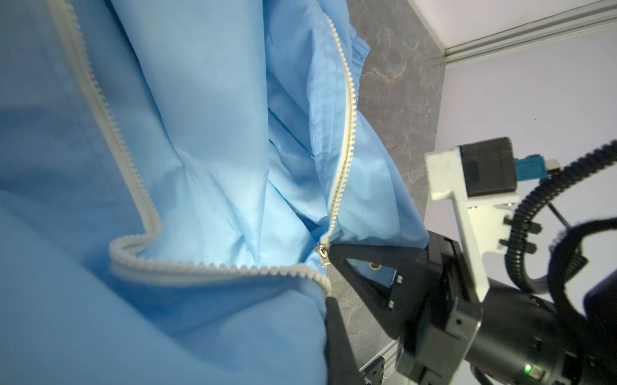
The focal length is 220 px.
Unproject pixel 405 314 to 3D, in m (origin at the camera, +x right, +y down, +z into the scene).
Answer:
(0.063, 0.078, 0.146)

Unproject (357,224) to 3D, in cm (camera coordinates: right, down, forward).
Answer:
(3.4, 2.4, 16.2)

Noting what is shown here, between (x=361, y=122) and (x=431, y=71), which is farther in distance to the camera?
(x=431, y=71)

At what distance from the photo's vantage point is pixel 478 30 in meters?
0.53

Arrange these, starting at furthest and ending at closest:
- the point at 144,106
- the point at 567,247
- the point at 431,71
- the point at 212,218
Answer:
1. the point at 431,71
2. the point at 212,218
3. the point at 144,106
4. the point at 567,247

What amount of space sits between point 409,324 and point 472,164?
10.3 cm

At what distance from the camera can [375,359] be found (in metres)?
0.50

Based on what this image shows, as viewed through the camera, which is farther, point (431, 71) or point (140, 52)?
point (431, 71)

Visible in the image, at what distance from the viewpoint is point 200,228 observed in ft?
0.61

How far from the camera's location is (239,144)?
16.4cm

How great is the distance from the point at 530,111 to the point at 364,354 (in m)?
0.63

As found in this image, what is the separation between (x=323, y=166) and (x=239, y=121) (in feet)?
0.23

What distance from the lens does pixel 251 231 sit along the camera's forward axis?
206mm

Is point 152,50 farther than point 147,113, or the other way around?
point 147,113

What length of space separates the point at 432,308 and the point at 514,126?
605mm

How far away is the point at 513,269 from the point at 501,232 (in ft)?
0.08

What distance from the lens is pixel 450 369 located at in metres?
0.11

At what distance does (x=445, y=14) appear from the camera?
499mm

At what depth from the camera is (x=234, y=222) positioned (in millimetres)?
201

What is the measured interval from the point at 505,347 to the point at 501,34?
27.24 inches

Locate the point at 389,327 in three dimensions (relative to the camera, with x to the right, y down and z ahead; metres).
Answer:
(0.054, 0.090, 0.152)

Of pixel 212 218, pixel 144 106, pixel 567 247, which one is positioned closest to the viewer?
pixel 567 247

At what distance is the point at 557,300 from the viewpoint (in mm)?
120
